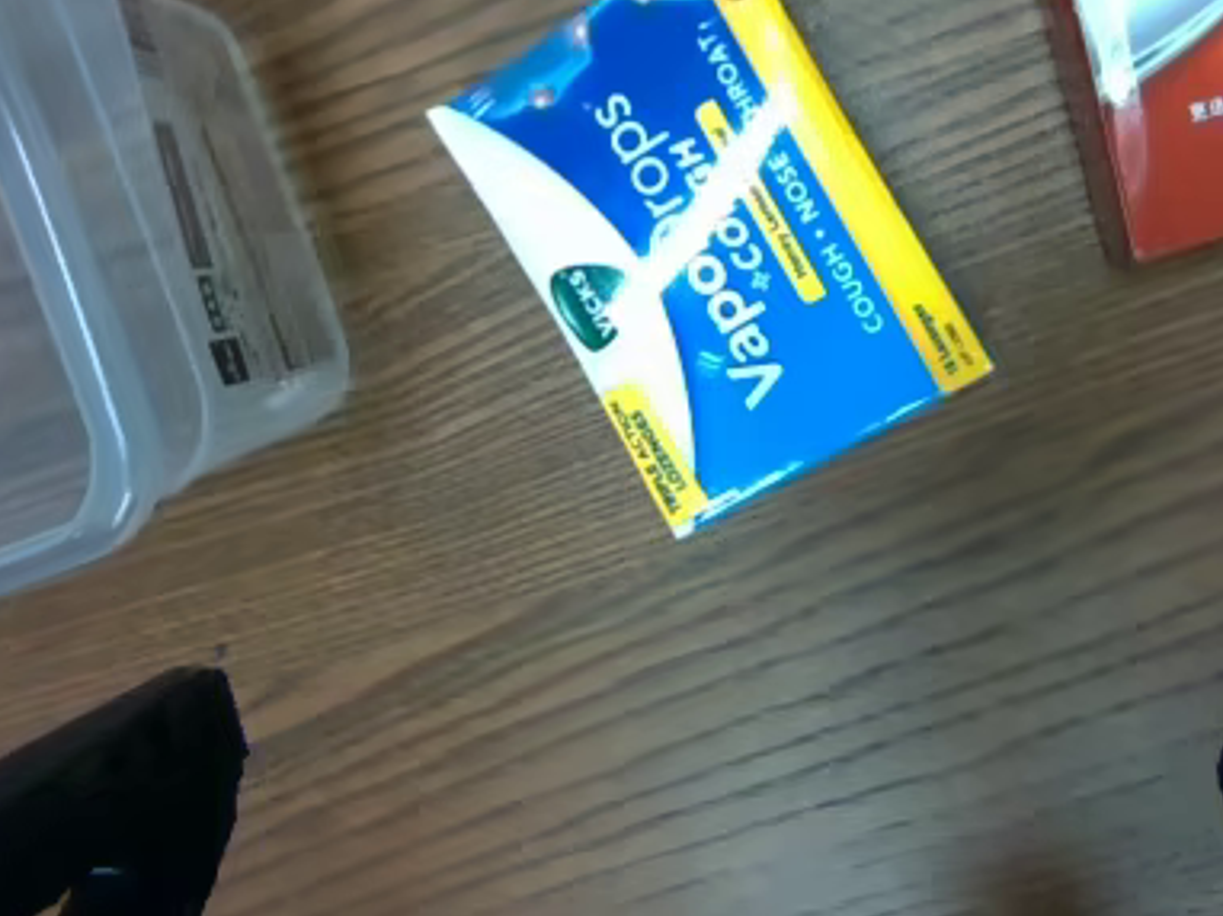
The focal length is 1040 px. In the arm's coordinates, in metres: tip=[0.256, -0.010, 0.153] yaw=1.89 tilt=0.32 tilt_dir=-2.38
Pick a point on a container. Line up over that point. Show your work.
Container: at (56, 126)
Going straight down, the gripper lands at: (808, 423)
Offset right in the picture ~ -0.131 m
Offset up in the picture ~ 0.061 m
Picture right, in the arm's axes = (cos(yaw), sin(yaw)) = (cos(1.89), sin(1.89)) = (-0.314, 0.949)
Picture up, in the arm's axes = (-sin(yaw), cos(yaw)) = (-0.949, -0.314)
Move = offset right * picture right + offset up * picture up = -0.131 * (-0.314, 0.949) + 0.061 * (-0.949, -0.314) = (-0.017, -0.143) m
Goal = tip + move = (0.256, -0.010) + (-0.017, -0.143) = (0.239, -0.153) m
Distance to move = sqrt((-0.017)**2 + (-0.143)**2) = 0.144 m
Lined up before the move (within 0.02 m)? 0.144 >= 0.02, so no
